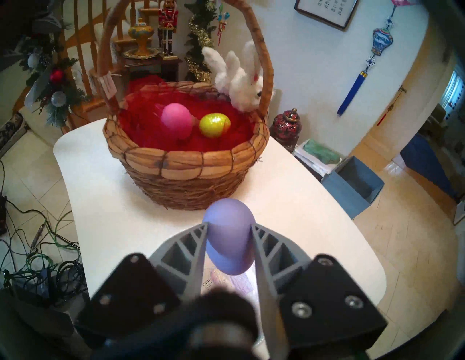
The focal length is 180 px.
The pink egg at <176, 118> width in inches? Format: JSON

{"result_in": 1.8}

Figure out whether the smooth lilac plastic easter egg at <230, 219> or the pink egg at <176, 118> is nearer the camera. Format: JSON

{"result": "smooth lilac plastic easter egg"}

